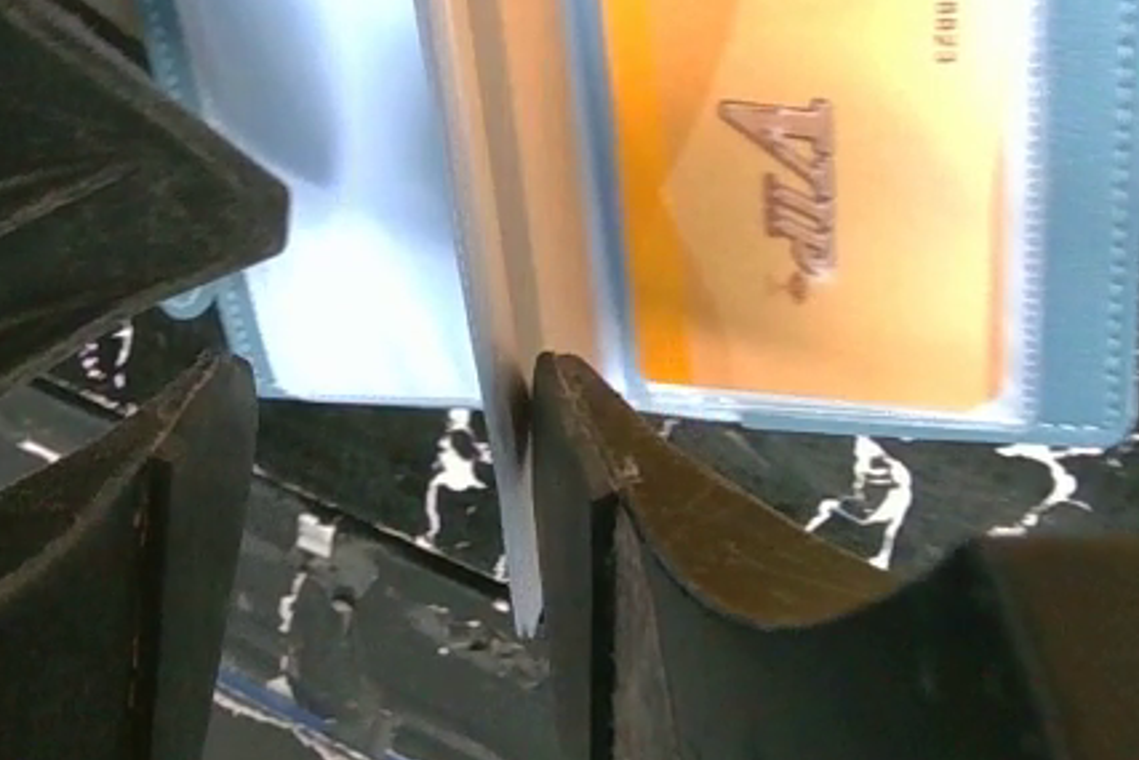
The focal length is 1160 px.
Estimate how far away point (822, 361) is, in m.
0.180
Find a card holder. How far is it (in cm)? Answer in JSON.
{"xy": [665, 57], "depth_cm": 17.0}
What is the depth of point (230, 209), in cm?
17.2
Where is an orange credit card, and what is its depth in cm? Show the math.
Position in the image: (806, 9)
Opposite edges: (616, 143), (1017, 108)
Size in the image = √((1017 - 616)² + (143 - 108)²) = 403 px
True size ≈ 5.6 cm
Distance from the camera = focal length × true size / size in the image = 1160 × 5.6 / 403 = 16.1 cm
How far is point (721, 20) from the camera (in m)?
0.165
